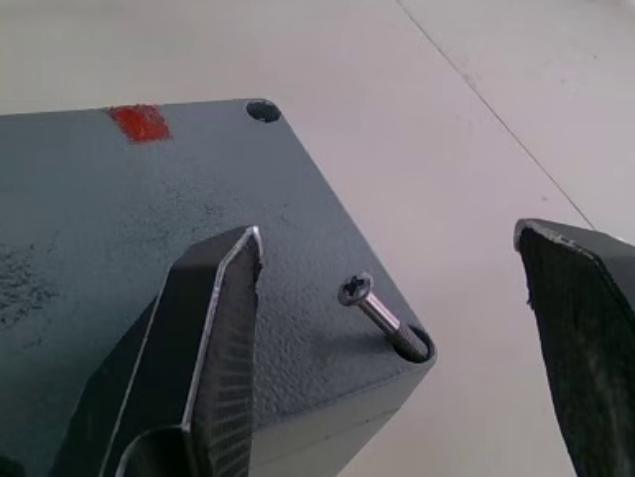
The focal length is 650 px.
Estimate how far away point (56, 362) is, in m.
0.093
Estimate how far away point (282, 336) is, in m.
0.108
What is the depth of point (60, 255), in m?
0.105
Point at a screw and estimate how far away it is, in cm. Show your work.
Position in the image: (410, 341)
Edge pixels: (346, 280), (425, 359)
Apparent size = sqrt((425 - 346)^2 + (359 - 280)^2) = 112 px
Actual size: about 2.0 cm
Depth = focal length * actual size / apparent size = 650 * 2.0 / 112 = 11.6 cm
